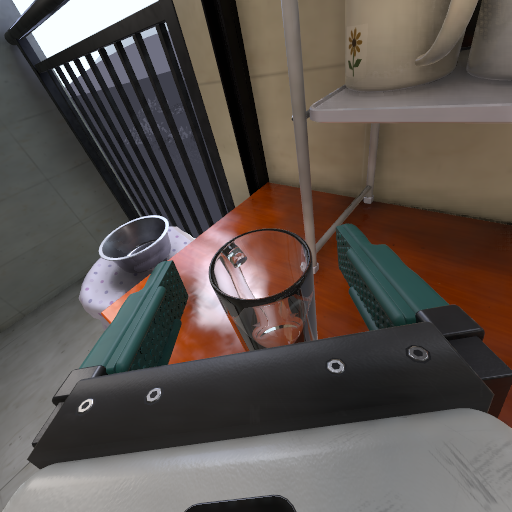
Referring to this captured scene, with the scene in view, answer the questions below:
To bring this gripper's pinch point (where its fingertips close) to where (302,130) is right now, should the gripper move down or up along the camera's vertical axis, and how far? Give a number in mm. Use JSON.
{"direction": "up", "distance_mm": 115}

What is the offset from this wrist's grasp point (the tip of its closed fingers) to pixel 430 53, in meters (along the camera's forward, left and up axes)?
(0.019, -0.117, 0.141)

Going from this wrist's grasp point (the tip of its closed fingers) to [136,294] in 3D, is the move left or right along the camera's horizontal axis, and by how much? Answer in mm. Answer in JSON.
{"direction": "left", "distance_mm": 58}

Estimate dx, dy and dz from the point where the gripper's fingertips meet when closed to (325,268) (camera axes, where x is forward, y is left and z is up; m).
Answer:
(0.193, -0.094, -0.012)

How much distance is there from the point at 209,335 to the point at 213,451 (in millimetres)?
269

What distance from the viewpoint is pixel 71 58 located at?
3.169ft

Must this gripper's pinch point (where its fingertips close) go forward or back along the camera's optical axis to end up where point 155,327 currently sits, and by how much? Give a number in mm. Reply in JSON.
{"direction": "back", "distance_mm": 36}

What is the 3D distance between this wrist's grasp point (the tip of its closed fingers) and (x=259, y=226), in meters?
0.304

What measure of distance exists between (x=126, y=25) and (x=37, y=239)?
4.643 feet

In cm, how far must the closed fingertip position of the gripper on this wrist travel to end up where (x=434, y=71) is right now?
20.2

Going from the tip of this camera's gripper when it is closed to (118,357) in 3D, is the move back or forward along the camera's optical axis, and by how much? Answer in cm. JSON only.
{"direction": "back", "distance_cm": 6.4}

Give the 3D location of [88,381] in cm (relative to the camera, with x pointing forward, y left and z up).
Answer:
(6.9, 4.5, -3.4)

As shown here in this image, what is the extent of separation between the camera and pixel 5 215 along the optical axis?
55.79 inches

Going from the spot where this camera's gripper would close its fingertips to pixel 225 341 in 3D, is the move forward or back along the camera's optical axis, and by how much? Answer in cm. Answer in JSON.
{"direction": "forward", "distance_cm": 14.2}

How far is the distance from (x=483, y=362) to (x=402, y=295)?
2.7 cm

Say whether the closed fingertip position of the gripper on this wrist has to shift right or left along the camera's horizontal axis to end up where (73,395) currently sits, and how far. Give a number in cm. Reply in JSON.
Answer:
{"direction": "left", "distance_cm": 4.8}

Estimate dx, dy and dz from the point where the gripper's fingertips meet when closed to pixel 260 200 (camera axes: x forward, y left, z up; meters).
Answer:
(0.366, -0.009, 0.117)

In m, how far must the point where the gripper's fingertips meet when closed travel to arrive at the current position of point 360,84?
0.185

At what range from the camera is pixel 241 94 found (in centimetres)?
44.9

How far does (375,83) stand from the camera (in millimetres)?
207
